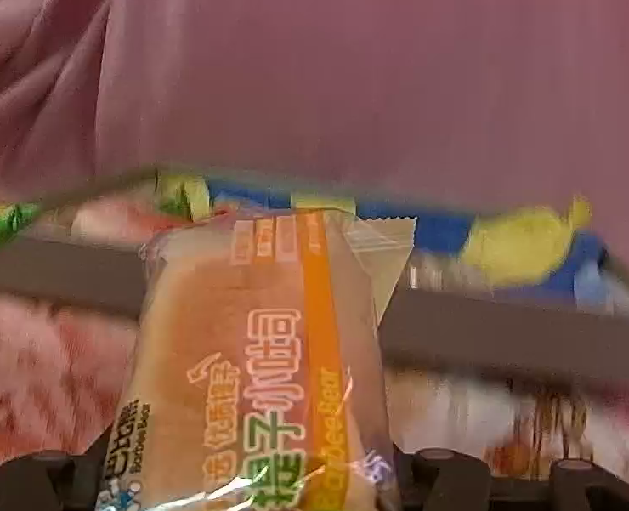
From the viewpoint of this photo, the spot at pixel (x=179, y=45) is 19 inches away.
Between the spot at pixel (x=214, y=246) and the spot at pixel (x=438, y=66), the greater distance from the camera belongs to the spot at pixel (x=438, y=66).
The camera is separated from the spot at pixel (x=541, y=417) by 10 inches.
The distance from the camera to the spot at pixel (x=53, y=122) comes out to 19 inches.
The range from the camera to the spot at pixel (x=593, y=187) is 21 inches.
